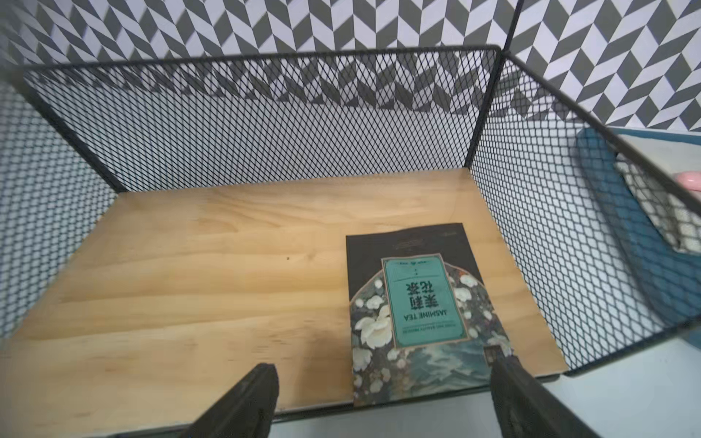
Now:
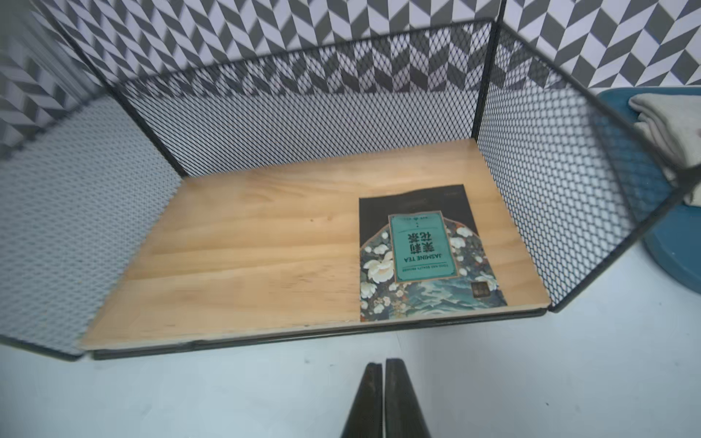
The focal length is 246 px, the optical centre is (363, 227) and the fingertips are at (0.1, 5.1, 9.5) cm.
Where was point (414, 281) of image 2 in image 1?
[417, 346]
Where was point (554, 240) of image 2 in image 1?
[564, 293]
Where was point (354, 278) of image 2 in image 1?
[343, 339]
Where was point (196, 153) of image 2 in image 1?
[139, 163]
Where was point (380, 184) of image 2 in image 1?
[369, 216]
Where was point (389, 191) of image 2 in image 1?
[380, 225]
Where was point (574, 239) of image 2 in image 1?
[584, 293]
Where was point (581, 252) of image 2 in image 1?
[591, 308]
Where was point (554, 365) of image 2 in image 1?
out of view
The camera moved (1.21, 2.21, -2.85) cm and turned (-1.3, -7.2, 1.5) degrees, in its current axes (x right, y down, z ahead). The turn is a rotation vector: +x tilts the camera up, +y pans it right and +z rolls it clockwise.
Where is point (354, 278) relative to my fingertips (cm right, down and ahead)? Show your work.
Same point in image 1: (343, 339)
Lens distortion: small
Corrected for the turn = (343, 339) rotated by (1.3, 7.2, -1.5) degrees = (377, 332)
Disparity in y = 332 − 278 = 54 px
Pixels from centre = 332 − 227 = 105 px
Depth = (focal length × move down − pixels from centre × move ahead) / disparity = (246 × 2.21 − 105 × (-2.85)) / 54 = (543.66 − (-299.25)) / 54 = 842.91 / 54 = 15.6 cm
Right of the camera ≈ -0.6 cm
Down from the camera ≈ 3.0 cm
Offset = (right, down, depth) − fingertips = (-0.6, 3.0, 15.6) − (0.1, 5.1, 9.5) = (-0.7, -2.1, 6.1) cm
Between the fingers? no
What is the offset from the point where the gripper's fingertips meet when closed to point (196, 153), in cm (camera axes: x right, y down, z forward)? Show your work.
Same point in image 1: (139, 163)
Lens distortion: small, but non-square pixels can throw off triangulation
Estimated depth ≈ 23.8 cm
Right of the camera ≈ -16.3 cm
Down from the camera ≈ -6.7 cm
Offset = (right, down, depth) − fingertips = (-16.3, -6.7, 23.8) − (0.1, 5.1, 9.5) = (-16.4, -11.8, 14.3) cm
Between the fingers? no
